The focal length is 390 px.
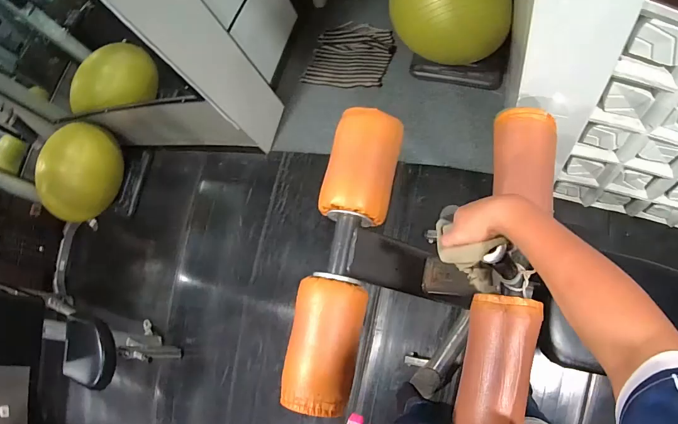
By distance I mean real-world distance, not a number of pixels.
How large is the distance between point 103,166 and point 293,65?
1.072 metres

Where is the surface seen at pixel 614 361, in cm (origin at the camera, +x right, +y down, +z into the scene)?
(24.8, 12.6, 26.4)

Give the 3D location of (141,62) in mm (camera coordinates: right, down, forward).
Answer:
(-1036, -816, 1726)

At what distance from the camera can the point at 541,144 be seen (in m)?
0.612

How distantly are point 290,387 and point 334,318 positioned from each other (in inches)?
5.62

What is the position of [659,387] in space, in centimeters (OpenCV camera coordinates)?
(23.5, 11.9, 18.8)

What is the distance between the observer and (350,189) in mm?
687

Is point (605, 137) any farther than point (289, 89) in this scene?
No

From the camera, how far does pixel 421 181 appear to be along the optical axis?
153.4 cm

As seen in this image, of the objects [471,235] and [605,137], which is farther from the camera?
[605,137]

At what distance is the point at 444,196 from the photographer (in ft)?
4.933

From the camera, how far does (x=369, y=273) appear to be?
0.684 metres

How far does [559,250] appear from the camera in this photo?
34.3 cm

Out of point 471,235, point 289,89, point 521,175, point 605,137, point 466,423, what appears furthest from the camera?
point 289,89

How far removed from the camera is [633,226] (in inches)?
48.25

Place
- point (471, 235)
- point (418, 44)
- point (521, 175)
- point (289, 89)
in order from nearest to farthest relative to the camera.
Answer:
point (471, 235) < point (521, 175) < point (418, 44) < point (289, 89)

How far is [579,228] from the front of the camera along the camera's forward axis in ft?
4.326

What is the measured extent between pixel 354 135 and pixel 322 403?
1.566 feet

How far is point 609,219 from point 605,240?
0.275 feet

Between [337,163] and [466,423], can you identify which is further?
[337,163]

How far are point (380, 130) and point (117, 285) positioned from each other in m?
1.764

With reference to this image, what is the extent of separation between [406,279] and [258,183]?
3.748 ft

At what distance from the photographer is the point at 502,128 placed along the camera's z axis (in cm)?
67.5
